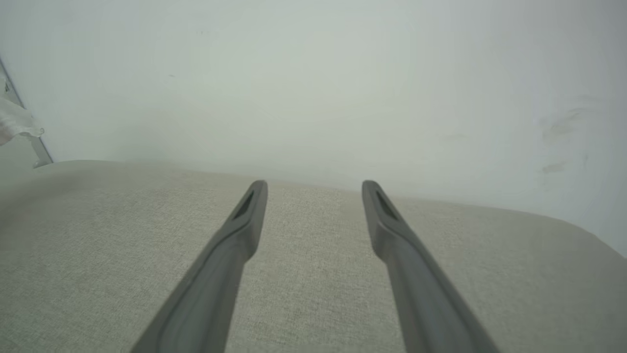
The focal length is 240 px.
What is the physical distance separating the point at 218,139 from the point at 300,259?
447 millimetres

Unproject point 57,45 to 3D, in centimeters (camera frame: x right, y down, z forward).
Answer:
(-67.1, -33.5, 58.2)

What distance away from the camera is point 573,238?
0.323m

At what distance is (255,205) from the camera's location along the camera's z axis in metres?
0.090

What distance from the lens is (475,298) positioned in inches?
9.12

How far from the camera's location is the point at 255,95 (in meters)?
0.535

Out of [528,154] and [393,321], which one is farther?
[528,154]

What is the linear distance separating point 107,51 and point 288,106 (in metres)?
0.474

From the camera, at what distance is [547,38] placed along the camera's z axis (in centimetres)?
38.0

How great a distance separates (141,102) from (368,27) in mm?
580

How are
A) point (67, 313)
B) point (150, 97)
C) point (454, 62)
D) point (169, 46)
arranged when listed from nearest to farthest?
point (67, 313) → point (454, 62) → point (169, 46) → point (150, 97)

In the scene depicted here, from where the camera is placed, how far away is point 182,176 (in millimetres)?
453

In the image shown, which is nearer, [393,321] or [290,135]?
[393,321]

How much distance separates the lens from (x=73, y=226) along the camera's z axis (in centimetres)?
30.9

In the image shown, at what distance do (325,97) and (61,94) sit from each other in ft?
2.538

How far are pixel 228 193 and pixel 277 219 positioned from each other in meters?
0.113

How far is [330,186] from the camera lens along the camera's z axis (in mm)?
602

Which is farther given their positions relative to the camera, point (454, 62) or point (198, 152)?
point (198, 152)

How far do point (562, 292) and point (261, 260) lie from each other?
0.329m

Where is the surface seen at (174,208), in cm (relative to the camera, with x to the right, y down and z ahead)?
(-20.5, 5.2, 35.0)

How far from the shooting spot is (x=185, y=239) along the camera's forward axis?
0.961ft

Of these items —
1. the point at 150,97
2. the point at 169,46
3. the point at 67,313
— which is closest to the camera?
the point at 67,313

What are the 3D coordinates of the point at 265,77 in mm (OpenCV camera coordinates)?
(-101, -207, 511)
